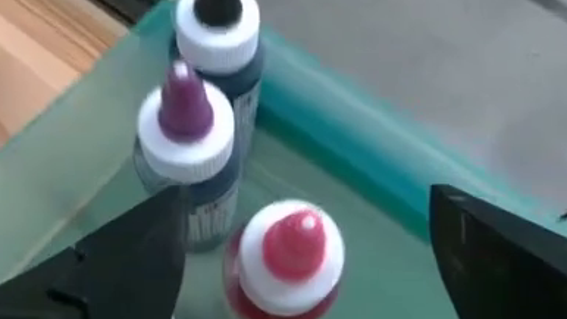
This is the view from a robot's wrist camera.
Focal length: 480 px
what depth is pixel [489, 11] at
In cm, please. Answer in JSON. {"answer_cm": 131.0}
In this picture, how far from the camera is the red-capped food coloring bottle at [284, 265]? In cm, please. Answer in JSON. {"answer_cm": 11.5}
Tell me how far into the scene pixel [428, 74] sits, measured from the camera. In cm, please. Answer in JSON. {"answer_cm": 120.6}
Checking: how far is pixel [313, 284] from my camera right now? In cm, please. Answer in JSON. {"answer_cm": 11.9}
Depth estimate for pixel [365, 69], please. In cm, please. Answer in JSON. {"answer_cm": 119.1}
